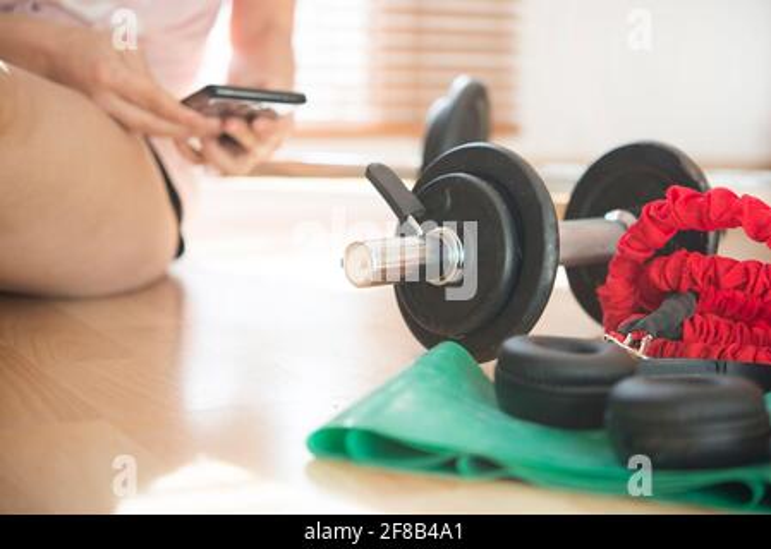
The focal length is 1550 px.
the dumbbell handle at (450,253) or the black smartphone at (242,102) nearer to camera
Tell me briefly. Going with the dumbbell handle.
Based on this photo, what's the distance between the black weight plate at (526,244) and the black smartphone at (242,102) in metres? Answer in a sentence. I'd say 0.53 m.
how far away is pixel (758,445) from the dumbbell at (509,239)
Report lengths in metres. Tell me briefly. Around 0.30 m.
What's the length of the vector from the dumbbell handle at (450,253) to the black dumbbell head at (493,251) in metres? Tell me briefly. About 0.03 m, straight-line.
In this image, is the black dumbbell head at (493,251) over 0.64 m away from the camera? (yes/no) Yes.
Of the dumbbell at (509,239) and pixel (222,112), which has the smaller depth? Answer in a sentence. It's the dumbbell at (509,239).
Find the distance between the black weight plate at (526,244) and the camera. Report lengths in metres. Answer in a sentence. It's about 1.24 m away.
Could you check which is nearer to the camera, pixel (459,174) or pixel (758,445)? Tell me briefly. Pixel (758,445), it seems.
